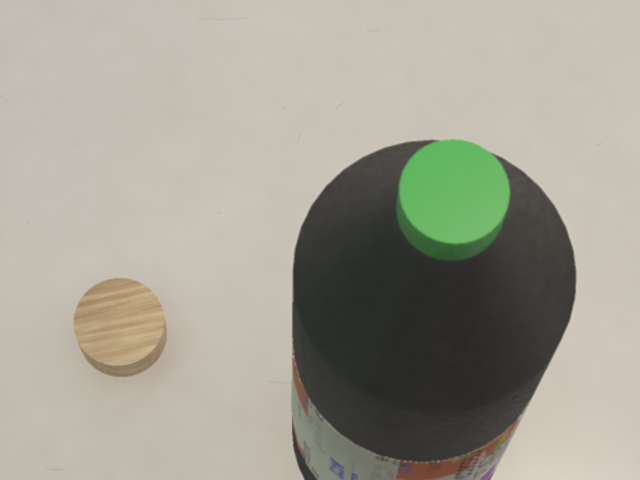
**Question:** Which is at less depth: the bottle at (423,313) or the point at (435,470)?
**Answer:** the bottle at (423,313)

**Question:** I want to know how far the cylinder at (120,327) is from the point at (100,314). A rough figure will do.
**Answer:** 10 millimetres

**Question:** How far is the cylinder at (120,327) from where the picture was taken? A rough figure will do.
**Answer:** 832 millimetres

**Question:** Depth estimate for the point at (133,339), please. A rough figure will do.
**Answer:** 831 millimetres

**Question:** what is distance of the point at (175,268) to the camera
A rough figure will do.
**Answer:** 861 millimetres

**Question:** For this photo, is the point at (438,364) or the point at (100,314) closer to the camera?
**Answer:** the point at (438,364)

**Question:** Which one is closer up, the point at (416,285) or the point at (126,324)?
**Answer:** the point at (416,285)

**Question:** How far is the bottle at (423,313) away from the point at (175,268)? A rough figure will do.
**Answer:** 299 millimetres

